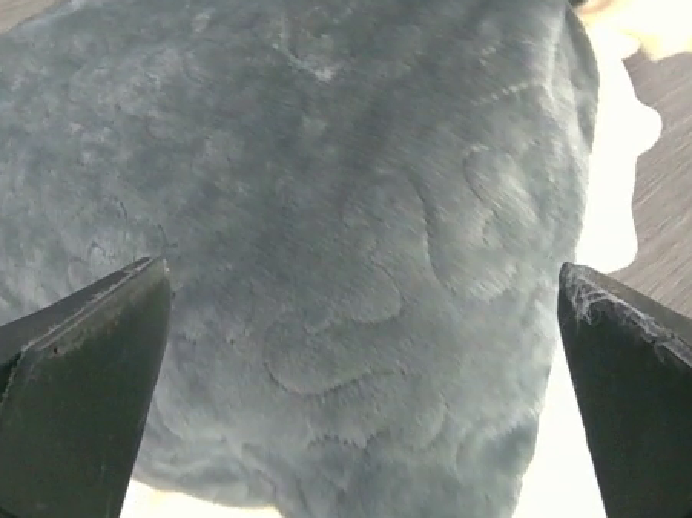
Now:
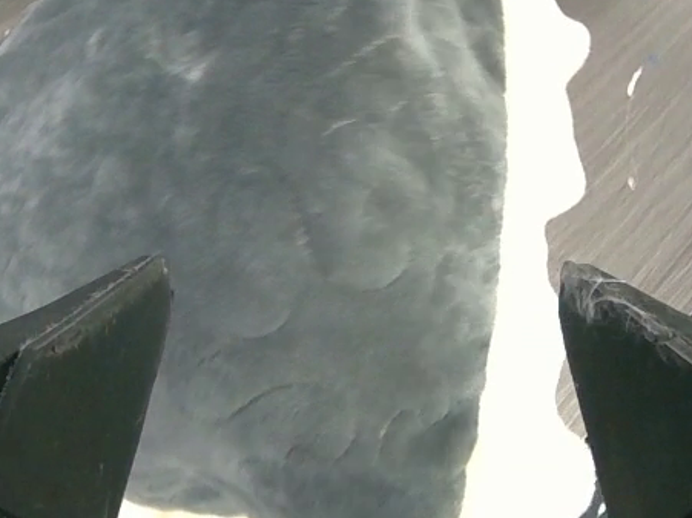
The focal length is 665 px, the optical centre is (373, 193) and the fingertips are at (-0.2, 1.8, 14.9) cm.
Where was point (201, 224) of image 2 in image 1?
[325, 210]
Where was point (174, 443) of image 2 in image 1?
[248, 412]
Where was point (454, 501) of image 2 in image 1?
[511, 506]
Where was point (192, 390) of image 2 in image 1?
[289, 361]
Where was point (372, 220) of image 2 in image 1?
[490, 238]
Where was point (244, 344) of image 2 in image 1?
[354, 326]
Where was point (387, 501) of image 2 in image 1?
[454, 497]
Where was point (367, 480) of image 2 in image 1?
[442, 474]
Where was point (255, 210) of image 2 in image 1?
[385, 207]
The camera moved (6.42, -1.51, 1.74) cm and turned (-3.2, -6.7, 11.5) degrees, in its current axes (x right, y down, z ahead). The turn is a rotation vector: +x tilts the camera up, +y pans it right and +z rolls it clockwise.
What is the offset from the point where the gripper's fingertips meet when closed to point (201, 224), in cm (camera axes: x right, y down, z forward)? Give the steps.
In image 1: (325, 210)
Lens distortion: small
With the camera's turn undone = (325, 210) rotated by (3.2, 6.7, -11.5) degrees = (403, 174)
Disparity in x = 403 - 201 = 202 px
Pixels from centre = 403 - 373 = 30 px
Depth = (focal length * move right - pixels from centre * move ahead) / disparity = (665 * 6.42 - 30 * 1.74) / 202 = (4269.3 - 52.2) / 202 = 4217.1 / 202 = 20.9 cm
Right of the camera = (x - centre x) * depth / focal length = (201 - 373) * 20.9 / 665 = -5.4 cm
Down from the camera = (y - centre y) * depth / focal length = (224 - 193) * 20.9 / 665 = 1.0 cm
Offset = (right, down, depth) - fingertips = (-5.4, 1.0, 20.9) - (-0.2, 1.8, 14.9) = (-5.2, -0.8, 6.0) cm
Between the fingers? no
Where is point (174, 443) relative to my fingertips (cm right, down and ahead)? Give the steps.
In image 1: (248, 412)
Lens distortion: small
With the camera's turn undone = (248, 412) rotated by (3.2, 6.7, -11.5) degrees = (369, 382)
Disparity in x = 369 - 174 = 195 px
Pixels from centre = 369 - 373 = -4 px
Depth = (focal length * move right - pixels from centre * move ahead) / disparity = (665 * 6.42 - (-4) * 1.74) / 195 = (4269.3 - (-6.96)) / 195 = 4276.26 / 195 = 21.9 cm
Right of the camera = (x - centre x) * depth / focal length = (174 - 373) * 21.9 / 665 = -6.6 cm
Down from the camera = (y - centre y) * depth / focal length = (443 - 193) * 21.9 / 665 = 8.2 cm
Offset = (right, down, depth) - fingertips = (-6.6, 8.2, 21.9) - (-0.2, 1.8, 14.9) = (-6.4, 6.4, 7.0) cm
Between the fingers? no
